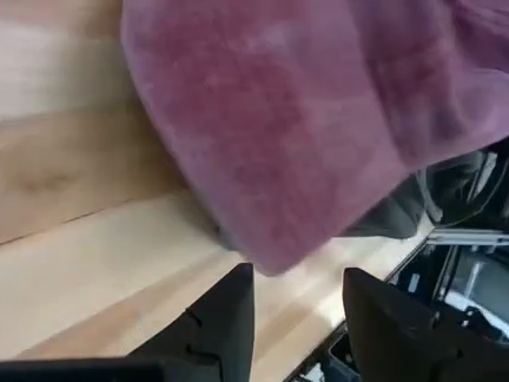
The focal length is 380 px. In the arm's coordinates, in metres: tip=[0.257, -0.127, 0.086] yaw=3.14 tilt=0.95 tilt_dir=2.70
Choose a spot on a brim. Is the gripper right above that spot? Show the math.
Brim: pixel (278, 241)
Where the gripper would land: (109, 167)
Offset right in the image ≈ 0.044 m
Offset up in the image ≈ -0.044 m
Image right, in the arm's axes = (cos(yaw), sin(yaw)) = (cos(3.14), sin(3.14)) = (-1.000, 0.002)
Image up, in the arm's axes = (-sin(yaw), cos(yaw)) = (-0.002, -1.000)
Move = offset right * image right + offset up * image up = 0.044 * (-1.000, 0.002) + (-0.044) * (-0.002, -1.000) = (-0.044, 0.044) m
Target = tip + move = (0.257, -0.127) + (-0.044, 0.044) = (0.213, -0.083) m
Distance to move = sqrt((-0.044)^2 + 0.044^2) = 0.062 m
Lined up (within 0.02 m)? 0.062 >= 0.02, so no
